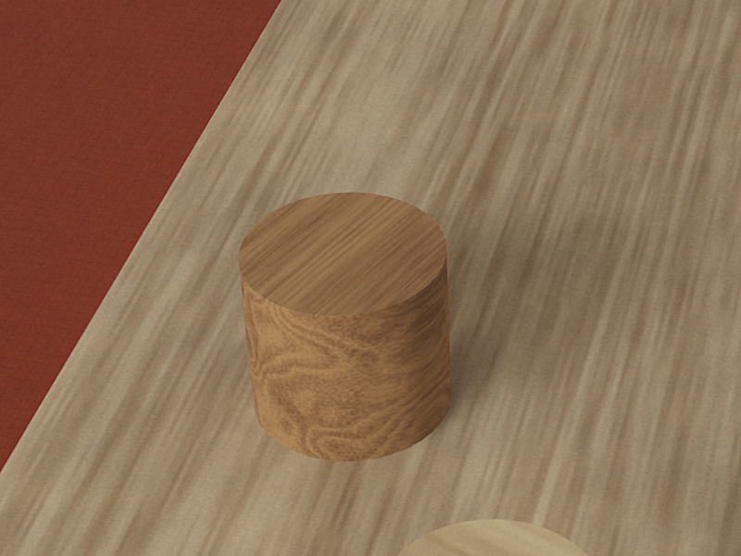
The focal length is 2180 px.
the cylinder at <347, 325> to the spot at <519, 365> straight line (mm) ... 69
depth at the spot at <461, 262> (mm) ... 598
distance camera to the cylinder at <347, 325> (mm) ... 509
